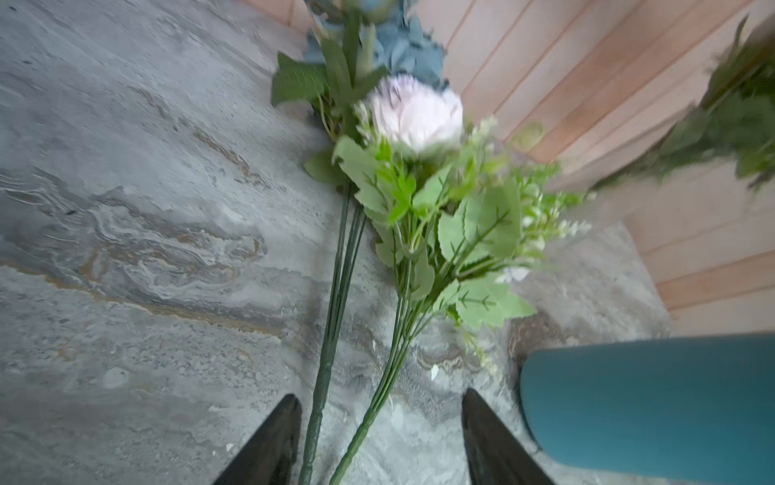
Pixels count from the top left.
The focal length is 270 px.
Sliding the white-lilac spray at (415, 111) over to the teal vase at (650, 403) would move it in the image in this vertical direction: down.
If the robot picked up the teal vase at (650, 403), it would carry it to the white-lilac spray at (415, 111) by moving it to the left in the frame.
